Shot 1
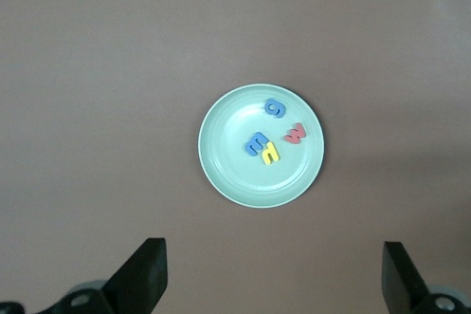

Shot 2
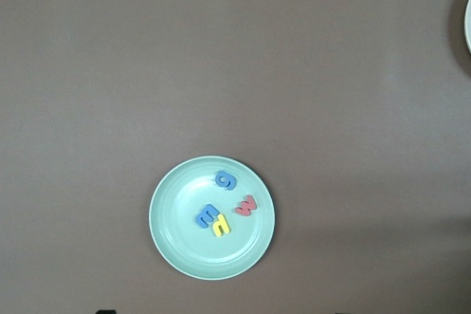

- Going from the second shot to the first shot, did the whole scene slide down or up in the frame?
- up
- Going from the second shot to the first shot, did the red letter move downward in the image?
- no
